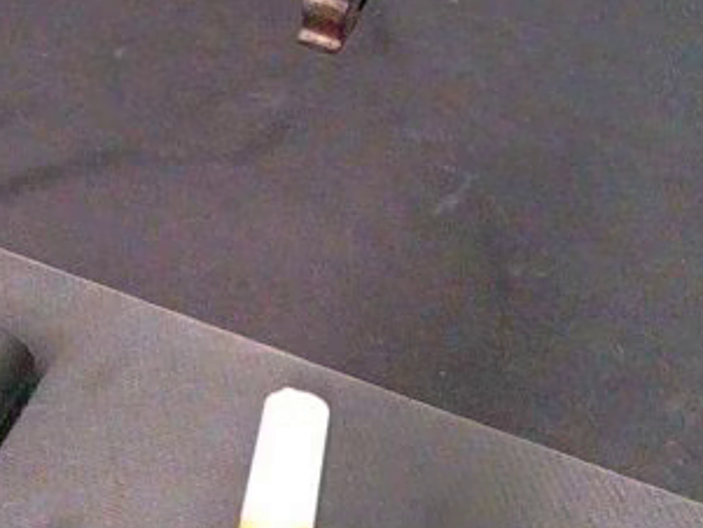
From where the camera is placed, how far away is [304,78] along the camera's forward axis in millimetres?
283

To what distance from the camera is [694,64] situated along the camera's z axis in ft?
1.004

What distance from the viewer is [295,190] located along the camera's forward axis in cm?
25.3

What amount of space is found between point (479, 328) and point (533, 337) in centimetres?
1.3

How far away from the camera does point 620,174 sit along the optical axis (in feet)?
0.889

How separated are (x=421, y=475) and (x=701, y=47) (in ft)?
0.598

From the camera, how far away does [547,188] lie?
0.868 ft

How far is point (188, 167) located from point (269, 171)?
0.90 inches

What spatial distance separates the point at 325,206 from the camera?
0.820ft

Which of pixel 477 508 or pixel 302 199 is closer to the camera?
pixel 477 508

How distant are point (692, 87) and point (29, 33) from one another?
0.673ft

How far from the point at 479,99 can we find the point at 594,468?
0.396ft

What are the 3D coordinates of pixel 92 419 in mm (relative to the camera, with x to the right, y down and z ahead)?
(-58, 35, 199)

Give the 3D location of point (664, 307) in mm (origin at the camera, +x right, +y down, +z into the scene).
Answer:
(76, 11, 243)

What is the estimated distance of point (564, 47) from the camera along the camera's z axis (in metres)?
0.305

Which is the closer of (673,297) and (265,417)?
(265,417)

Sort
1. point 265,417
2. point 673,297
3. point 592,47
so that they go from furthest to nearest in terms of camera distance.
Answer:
point 592,47 → point 673,297 → point 265,417

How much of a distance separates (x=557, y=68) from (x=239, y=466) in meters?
0.168

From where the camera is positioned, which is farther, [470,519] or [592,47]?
[592,47]

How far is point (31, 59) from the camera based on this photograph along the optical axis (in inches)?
10.79

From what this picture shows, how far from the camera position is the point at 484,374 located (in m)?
0.223

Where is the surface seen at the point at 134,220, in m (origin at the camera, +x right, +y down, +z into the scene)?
(-0.057, -0.011, 0.239)

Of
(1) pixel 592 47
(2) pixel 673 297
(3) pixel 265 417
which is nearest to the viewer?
(3) pixel 265 417
